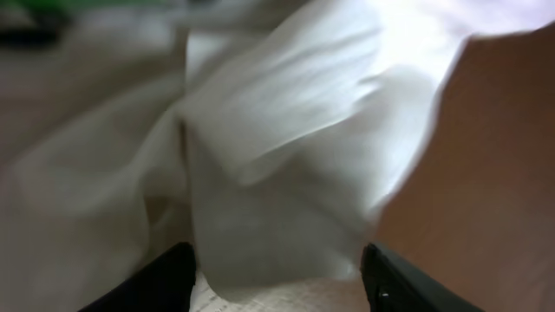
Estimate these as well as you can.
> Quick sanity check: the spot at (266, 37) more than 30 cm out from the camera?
no
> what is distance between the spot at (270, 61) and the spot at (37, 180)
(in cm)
Straight line: 10.4 cm.
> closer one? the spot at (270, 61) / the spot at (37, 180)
The spot at (37, 180) sits closer.
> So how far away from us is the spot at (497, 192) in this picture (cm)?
Roughly 19.3 cm from the viewpoint.
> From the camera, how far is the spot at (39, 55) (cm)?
It's roughly 10.0 cm from the lens.
